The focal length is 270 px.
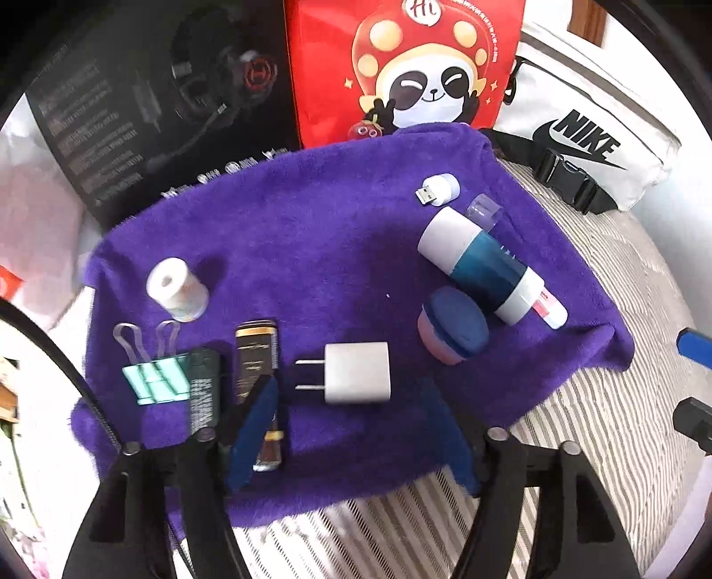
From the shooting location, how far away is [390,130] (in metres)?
0.207

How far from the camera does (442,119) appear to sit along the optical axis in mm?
211

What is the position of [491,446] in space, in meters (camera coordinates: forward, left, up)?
(0.066, -0.041, -0.040)

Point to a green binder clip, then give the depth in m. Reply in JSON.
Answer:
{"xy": [155, 379], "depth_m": 0.122}

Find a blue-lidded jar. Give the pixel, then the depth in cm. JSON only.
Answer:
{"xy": [451, 330], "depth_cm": 11.5}

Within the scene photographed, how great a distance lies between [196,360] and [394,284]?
0.405 feet

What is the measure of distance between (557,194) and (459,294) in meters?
0.247

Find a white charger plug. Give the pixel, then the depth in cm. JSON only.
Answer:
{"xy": [356, 373], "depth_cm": 11.5}

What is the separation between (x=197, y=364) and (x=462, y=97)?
317 millimetres

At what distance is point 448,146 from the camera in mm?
196

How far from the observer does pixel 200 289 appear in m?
0.152

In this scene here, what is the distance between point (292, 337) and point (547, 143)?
1.160ft

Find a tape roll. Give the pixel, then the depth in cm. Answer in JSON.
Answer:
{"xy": [177, 290], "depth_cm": 13.2}

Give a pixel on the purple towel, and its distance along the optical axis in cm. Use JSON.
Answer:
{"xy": [311, 250], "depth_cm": 17.6}

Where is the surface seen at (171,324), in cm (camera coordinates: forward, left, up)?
(15.2, 11.9, -1.0)

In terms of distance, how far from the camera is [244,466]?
0.234 ft

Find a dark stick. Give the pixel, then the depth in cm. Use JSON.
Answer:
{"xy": [203, 388], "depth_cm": 12.4}

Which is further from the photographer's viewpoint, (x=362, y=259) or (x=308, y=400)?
(x=362, y=259)

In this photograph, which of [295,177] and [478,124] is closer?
[295,177]

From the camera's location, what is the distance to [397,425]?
12.8 centimetres

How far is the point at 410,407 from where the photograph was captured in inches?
5.21

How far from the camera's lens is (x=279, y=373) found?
13.9 cm

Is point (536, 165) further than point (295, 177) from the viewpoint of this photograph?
Yes
